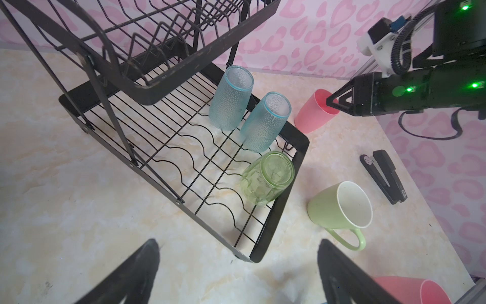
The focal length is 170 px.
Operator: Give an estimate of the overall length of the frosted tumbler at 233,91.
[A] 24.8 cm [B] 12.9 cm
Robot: [B]
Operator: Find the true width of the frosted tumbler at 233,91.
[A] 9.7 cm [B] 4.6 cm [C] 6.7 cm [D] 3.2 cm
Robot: [C]
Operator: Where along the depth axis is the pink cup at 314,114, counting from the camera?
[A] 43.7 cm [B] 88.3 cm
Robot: [A]
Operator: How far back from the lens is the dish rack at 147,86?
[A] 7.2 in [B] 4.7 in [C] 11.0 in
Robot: [B]
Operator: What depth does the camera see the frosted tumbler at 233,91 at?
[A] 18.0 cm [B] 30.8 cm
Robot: [B]
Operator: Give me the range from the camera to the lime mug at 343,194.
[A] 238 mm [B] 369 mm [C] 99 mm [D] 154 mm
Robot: [B]
